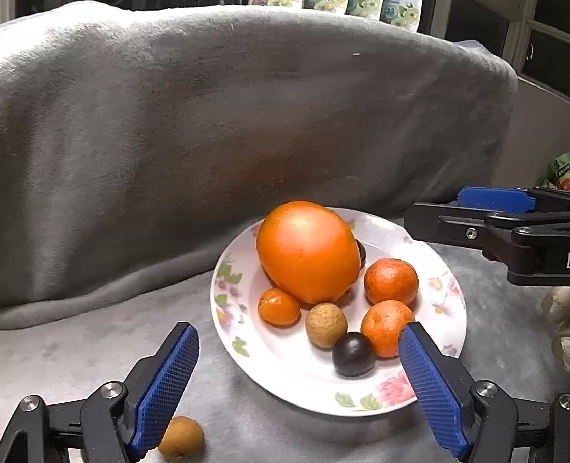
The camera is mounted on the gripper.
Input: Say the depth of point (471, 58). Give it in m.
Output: 0.240
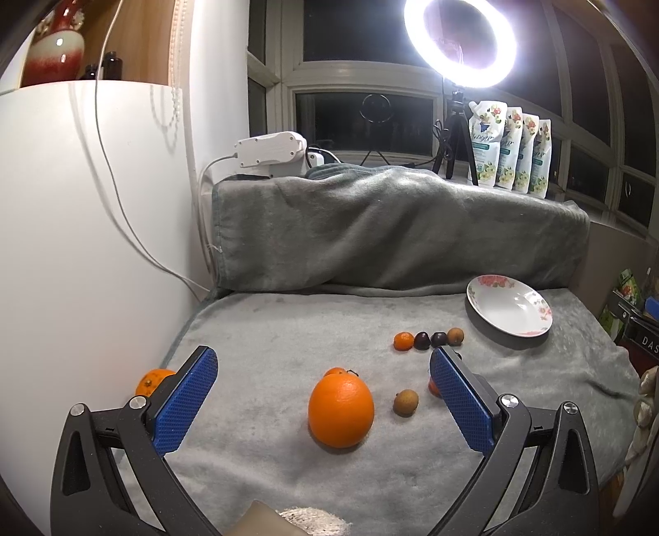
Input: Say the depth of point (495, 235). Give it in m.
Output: 0.381
